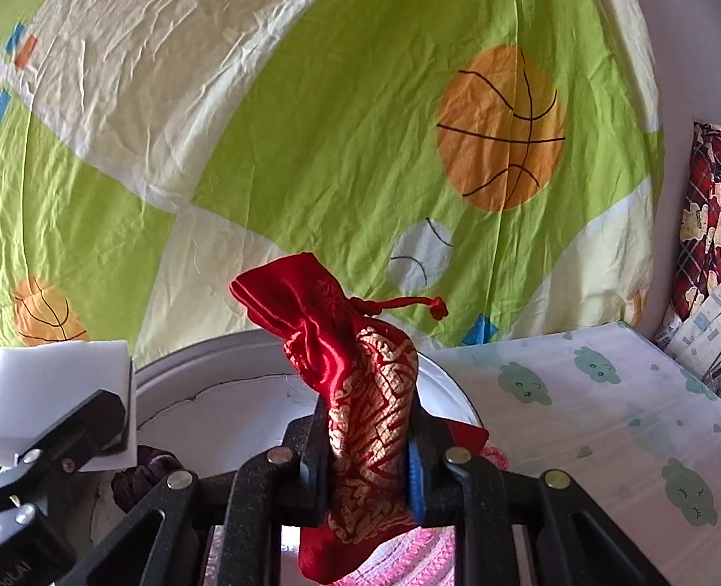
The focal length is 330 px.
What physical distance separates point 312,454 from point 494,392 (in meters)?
0.230

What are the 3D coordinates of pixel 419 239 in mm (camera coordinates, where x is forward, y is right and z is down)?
(296, 54, -49)

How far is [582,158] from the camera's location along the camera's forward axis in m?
0.259

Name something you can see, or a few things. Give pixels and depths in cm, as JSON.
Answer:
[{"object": "red pouch", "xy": [361, 404], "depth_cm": 9.1}]

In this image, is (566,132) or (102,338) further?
(102,338)

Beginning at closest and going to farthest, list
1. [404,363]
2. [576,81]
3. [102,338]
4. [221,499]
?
[221,499], [404,363], [576,81], [102,338]

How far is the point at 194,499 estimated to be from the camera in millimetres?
59

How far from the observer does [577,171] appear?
0.871 ft

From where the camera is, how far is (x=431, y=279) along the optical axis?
311 mm

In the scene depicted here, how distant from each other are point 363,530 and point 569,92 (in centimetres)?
37.3

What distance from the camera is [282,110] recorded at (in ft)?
0.781

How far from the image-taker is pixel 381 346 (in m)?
0.104

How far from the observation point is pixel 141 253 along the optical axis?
0.268 metres

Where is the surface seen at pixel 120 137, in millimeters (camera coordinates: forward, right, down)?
(212, -215, -142)

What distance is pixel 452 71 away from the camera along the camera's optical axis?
9.29 inches

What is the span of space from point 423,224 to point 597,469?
9.87 inches

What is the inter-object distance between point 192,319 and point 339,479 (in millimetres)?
296

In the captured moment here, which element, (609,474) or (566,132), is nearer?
(609,474)
